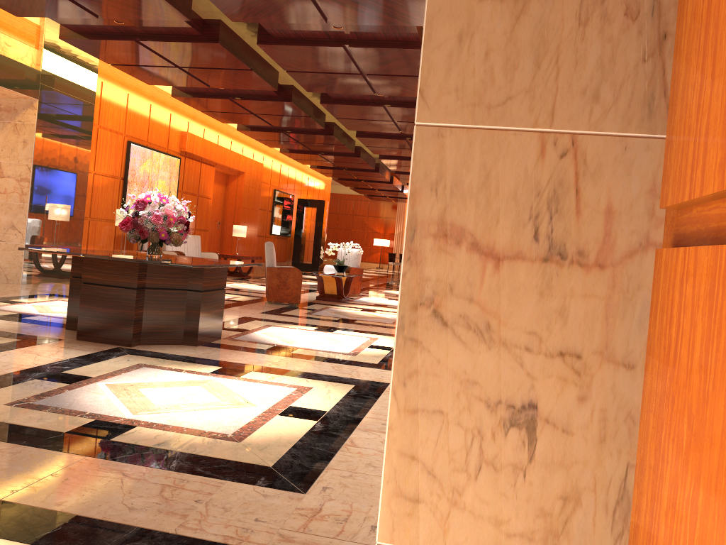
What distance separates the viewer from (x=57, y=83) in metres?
9.62

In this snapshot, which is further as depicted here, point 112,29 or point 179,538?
point 112,29

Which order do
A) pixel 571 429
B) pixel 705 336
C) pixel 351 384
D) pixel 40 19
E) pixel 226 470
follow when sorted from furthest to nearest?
1. pixel 40 19
2. pixel 351 384
3. pixel 226 470
4. pixel 571 429
5. pixel 705 336

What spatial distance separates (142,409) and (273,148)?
16536 mm

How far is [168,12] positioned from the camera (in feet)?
21.7

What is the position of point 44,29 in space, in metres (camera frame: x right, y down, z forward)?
(-4.71, -3.22, 9.28)

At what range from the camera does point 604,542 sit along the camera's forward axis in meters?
0.83

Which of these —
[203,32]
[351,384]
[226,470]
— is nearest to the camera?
[226,470]

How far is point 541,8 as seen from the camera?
0.86 m

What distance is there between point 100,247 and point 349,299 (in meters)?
4.62

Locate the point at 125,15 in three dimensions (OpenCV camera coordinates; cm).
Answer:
(-258, -252, 682)

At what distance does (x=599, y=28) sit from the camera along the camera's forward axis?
2.78 ft

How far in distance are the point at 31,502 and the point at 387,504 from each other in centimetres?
190

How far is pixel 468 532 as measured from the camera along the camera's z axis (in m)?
0.87

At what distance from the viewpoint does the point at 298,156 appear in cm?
1686

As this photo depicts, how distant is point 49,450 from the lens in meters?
2.76

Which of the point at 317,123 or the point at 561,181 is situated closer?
the point at 561,181

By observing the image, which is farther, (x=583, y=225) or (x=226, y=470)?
(x=226, y=470)

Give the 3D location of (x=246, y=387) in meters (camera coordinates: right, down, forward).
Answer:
(-0.78, 0.94, 4.22)

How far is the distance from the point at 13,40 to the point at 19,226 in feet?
8.63

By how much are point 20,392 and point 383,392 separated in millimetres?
2300

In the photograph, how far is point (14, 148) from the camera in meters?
9.34

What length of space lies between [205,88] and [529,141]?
10.2 m
